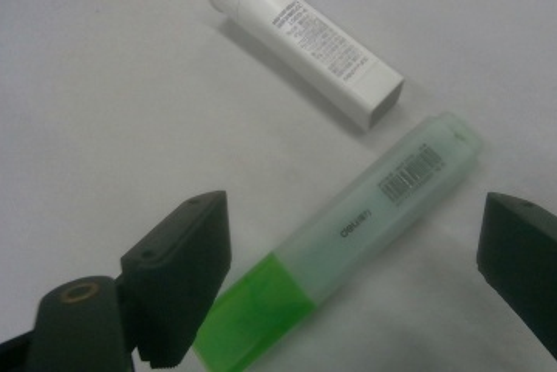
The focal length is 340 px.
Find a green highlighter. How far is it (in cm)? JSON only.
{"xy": [344, 239], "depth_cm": 11.0}
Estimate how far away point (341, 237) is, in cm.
11.1
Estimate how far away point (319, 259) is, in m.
0.109
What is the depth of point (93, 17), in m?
0.163
